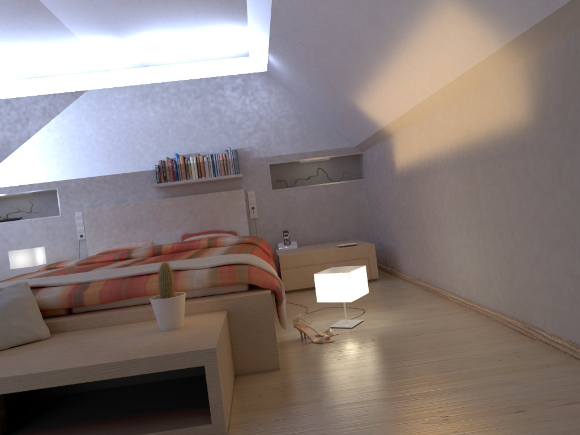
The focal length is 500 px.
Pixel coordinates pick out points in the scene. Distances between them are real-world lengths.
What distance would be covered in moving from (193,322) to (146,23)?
2.96 metres

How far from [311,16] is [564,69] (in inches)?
72.5

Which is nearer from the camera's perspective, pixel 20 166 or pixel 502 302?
pixel 502 302

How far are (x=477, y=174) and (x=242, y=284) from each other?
1393 millimetres

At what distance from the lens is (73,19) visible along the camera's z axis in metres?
3.87

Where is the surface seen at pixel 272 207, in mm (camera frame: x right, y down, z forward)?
(-189, -111, 5331)

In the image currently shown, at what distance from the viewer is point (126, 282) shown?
240 centimetres

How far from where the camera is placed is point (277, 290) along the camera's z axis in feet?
7.85

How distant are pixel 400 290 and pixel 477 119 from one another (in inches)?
64.5

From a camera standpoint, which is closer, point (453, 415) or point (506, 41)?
point (453, 415)

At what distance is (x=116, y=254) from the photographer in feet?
13.7

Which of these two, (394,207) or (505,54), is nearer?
(505,54)

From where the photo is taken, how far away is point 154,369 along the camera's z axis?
5.38 feet

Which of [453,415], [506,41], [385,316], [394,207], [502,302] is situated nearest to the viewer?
[453,415]

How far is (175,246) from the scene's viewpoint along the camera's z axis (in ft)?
13.7

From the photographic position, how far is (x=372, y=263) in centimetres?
446

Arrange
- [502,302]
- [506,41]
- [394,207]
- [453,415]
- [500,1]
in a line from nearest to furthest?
[453,415] < [500,1] < [506,41] < [502,302] < [394,207]

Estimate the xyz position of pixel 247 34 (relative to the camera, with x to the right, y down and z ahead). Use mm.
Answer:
(-390, -1695, 4646)

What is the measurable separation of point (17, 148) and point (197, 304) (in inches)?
153

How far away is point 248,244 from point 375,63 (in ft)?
5.91

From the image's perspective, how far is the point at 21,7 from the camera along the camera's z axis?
3.57 metres

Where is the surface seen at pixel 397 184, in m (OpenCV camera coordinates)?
(0.91, -0.27, 4.23)

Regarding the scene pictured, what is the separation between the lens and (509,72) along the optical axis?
2265 millimetres
